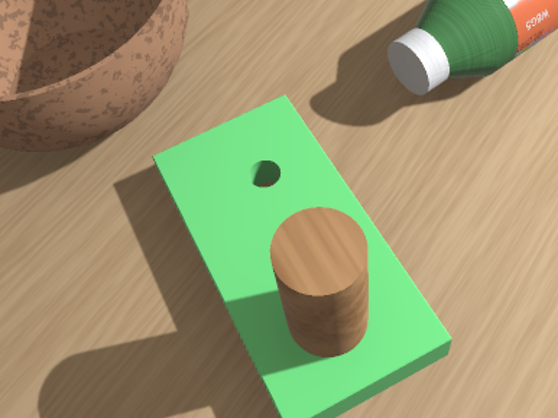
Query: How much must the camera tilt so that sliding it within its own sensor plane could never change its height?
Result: 30°
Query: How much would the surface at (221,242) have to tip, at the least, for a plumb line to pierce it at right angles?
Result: 0°
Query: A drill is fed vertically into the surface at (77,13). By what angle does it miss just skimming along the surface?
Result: 45°
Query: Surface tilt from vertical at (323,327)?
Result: 0°
